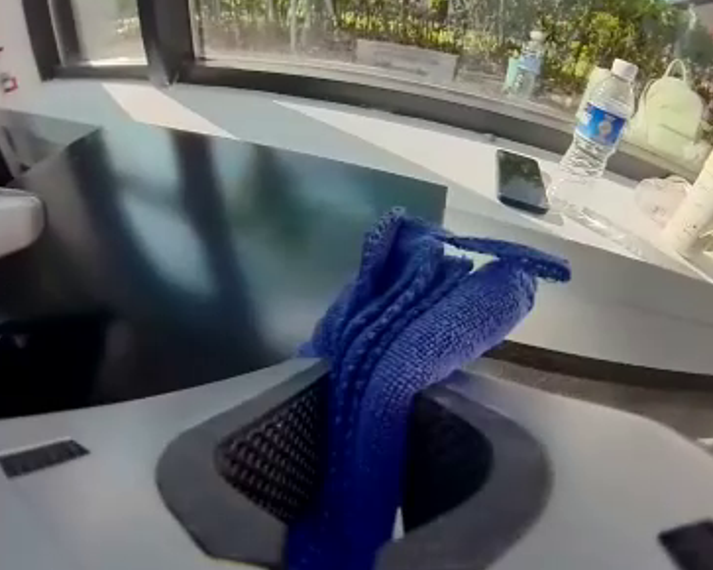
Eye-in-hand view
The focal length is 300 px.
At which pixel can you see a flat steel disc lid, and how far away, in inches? no flat steel disc lid visible
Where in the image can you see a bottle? <594, 150>
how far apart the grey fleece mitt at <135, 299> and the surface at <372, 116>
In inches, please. not in the image
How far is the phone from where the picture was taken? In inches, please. 16.6
